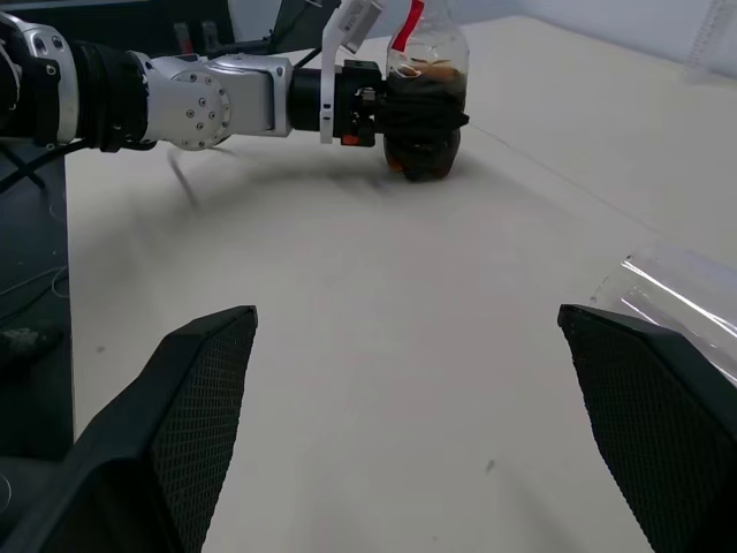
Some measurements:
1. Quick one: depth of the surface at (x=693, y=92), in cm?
The depth is 53.3 cm.
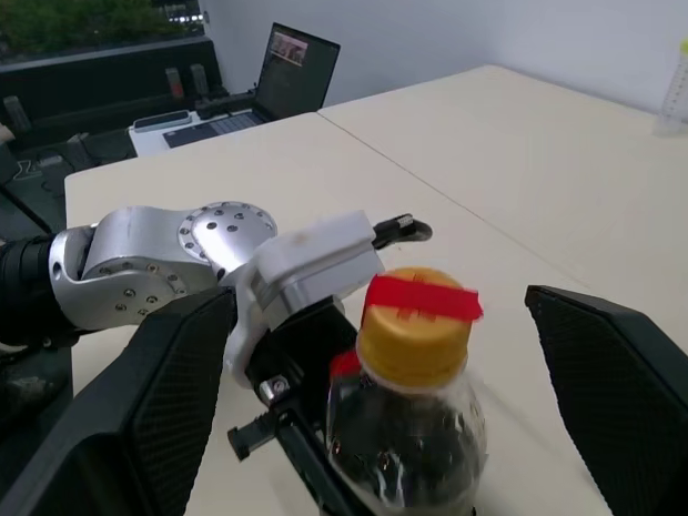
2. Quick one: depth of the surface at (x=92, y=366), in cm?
The depth is 32.1 cm.
